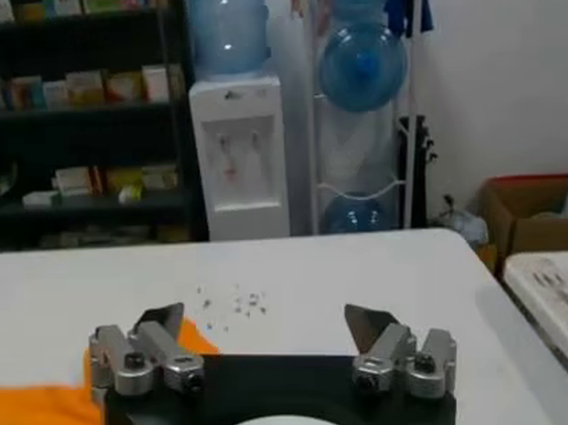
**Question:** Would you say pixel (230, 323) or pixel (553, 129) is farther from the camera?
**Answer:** pixel (553, 129)

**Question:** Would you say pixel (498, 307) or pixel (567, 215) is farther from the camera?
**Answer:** pixel (567, 215)

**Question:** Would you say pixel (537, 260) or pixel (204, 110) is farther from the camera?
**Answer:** pixel (204, 110)

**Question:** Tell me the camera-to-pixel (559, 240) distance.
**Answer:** 1.61m

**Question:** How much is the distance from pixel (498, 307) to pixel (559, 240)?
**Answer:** 1.34m

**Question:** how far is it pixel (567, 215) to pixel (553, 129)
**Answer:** 0.37m

